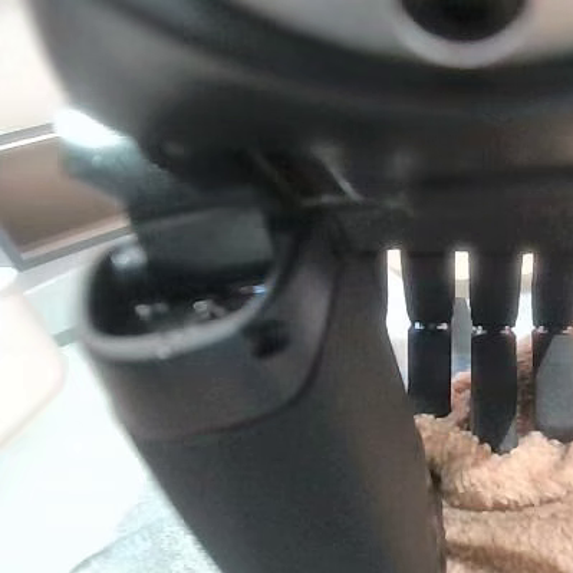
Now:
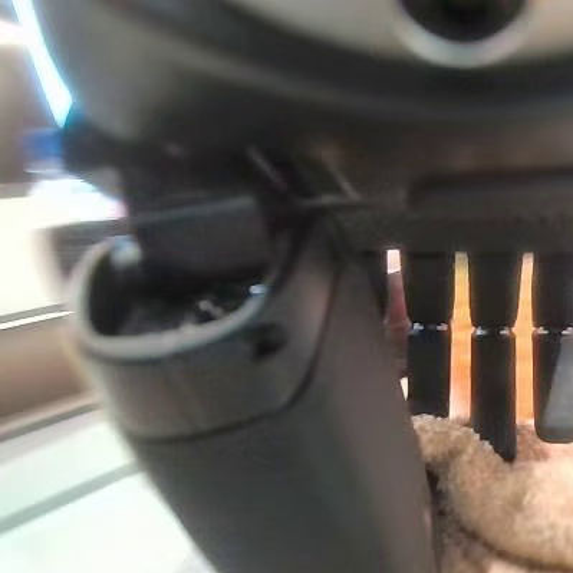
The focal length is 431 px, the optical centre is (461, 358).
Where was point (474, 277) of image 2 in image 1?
on the gripper
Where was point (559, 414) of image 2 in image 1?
moved
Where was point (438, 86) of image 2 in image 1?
on the gripper
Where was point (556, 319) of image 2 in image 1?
on the gripper
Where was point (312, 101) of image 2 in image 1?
on the gripper
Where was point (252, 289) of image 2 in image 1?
on the gripper
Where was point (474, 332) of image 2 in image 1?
on the gripper
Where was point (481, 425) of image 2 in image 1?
on the gripper
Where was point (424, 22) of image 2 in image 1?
on the gripper
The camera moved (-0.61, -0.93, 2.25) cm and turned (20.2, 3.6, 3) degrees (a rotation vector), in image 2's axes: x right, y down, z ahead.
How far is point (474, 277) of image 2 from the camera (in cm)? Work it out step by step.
In image 1: it moves with the camera, so can't triangulate
Depth ≈ 12.1 cm
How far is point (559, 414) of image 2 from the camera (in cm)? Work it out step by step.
In image 1: it moved, so can't triangulate
Depth ≈ 11.5 cm
